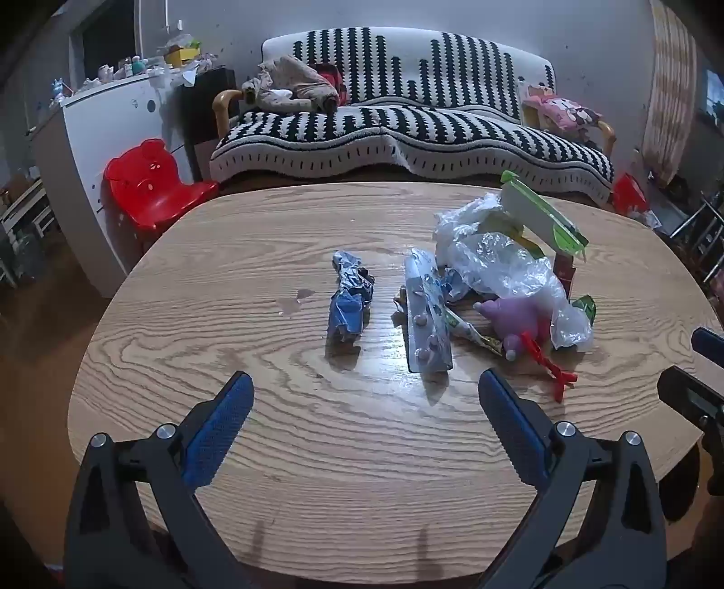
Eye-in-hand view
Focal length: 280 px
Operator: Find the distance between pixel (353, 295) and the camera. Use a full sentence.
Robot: From the viewpoint of this photo, pixel (353, 295) is 9.1 in away.
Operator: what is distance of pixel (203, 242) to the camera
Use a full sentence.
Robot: The camera sees pixel (203, 242) at a depth of 14.3 in.
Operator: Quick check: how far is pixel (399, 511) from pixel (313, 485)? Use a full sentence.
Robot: The real-world distance between pixel (399, 511) and pixel (313, 485) is approximately 2.4 in.
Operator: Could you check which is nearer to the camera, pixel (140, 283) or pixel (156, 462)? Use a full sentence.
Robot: Between pixel (140, 283) and pixel (156, 462), the one closer to the camera is pixel (156, 462).
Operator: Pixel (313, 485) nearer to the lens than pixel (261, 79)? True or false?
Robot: True.
